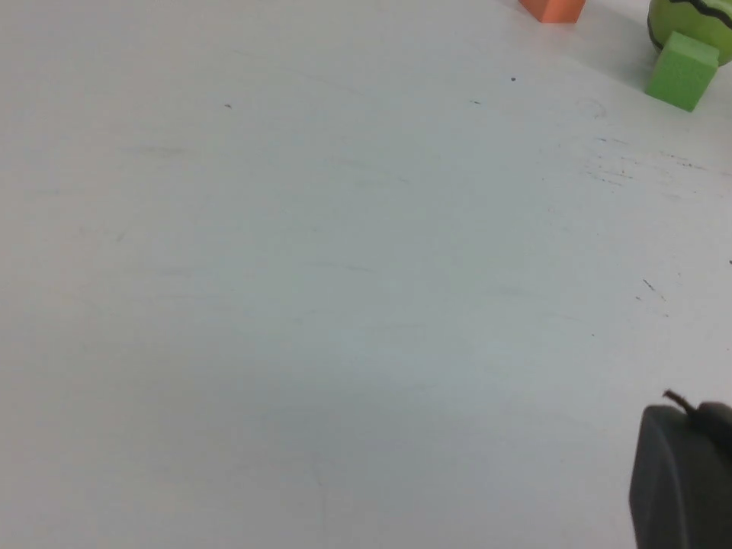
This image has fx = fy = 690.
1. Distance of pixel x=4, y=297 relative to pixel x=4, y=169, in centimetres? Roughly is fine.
7 cm.
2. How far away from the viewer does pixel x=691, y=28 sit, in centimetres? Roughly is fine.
46 cm.
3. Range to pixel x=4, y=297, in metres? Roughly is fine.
0.25 m.
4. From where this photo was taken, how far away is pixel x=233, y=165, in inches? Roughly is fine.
13 in.
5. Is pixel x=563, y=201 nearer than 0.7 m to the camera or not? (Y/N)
Y.
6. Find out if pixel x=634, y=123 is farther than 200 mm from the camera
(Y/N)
Y.
